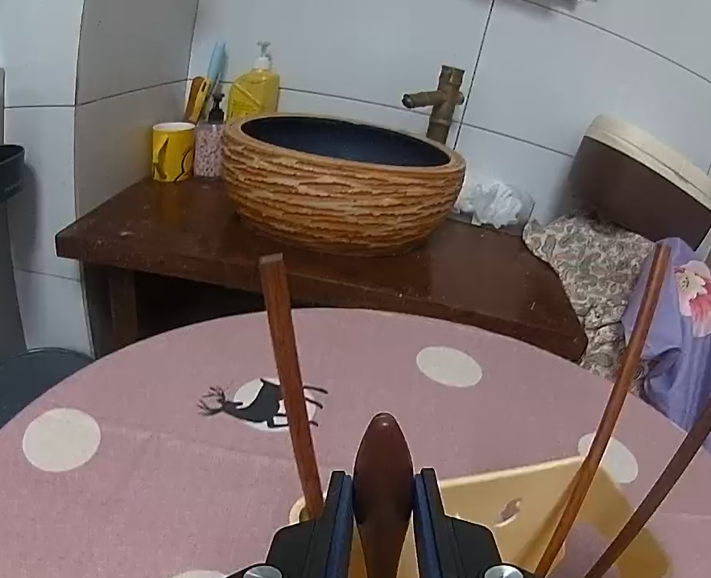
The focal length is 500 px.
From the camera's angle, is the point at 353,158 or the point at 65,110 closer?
the point at 65,110

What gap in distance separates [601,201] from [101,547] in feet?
2.889

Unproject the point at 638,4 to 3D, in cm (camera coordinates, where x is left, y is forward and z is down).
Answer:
(-56.7, 78.4, -62.4)

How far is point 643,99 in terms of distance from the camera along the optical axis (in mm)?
878

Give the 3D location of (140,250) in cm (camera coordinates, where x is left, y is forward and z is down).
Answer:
(29.6, 63.8, -6.0)

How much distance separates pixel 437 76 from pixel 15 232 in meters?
0.843

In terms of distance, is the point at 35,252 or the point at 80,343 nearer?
the point at 35,252

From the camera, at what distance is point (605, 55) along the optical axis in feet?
2.798

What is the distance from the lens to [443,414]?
43.9cm

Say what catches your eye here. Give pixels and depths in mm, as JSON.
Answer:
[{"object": "cream plastic utensil holder", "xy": [617, 504], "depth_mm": 178}, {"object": "pink dotted table", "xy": [61, 544], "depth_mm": 253}, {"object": "yellow mug", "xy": [174, 151], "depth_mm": 865}, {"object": "woven-look basin", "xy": [343, 182], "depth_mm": 607}, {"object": "wooden counter", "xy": [190, 238], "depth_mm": 677}, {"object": "dark wooden handle", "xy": [383, 464], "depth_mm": 110}]

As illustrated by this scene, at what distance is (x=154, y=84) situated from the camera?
2.717 feet

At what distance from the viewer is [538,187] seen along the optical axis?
100.3 centimetres

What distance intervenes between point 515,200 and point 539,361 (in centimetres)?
50.1

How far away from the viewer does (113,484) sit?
0.308 m

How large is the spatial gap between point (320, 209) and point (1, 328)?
2.096ft

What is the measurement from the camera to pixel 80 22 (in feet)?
1.831

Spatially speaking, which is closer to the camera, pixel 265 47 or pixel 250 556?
pixel 250 556

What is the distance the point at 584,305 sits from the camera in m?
0.727
